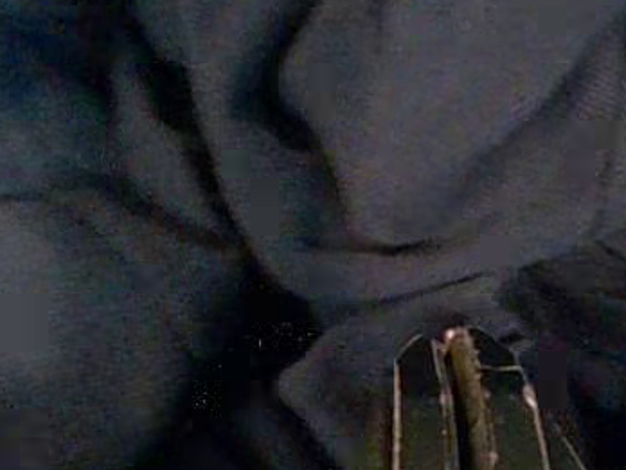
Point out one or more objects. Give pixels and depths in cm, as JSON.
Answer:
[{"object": "dark blue garment", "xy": [411, 103], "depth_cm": 9.4}]

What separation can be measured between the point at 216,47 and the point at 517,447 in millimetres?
76

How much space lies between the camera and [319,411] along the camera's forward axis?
0.354 ft

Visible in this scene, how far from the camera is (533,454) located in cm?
6.9

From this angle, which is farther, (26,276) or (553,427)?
(26,276)

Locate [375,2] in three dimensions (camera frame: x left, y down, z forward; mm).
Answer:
(-8, -30, 94)

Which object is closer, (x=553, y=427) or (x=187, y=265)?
(x=553, y=427)

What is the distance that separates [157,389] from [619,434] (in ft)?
0.234

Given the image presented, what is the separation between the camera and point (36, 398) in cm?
10.4

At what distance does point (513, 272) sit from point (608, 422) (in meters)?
0.026

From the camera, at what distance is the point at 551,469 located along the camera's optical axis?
69mm

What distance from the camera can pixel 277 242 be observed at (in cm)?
11.6

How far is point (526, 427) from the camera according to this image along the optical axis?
0.237ft

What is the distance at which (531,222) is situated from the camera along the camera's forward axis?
4.14 inches

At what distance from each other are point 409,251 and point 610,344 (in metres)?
0.034

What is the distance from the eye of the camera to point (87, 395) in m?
0.108

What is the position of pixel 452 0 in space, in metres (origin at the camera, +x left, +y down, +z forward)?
(-0.018, -0.031, 0.096)
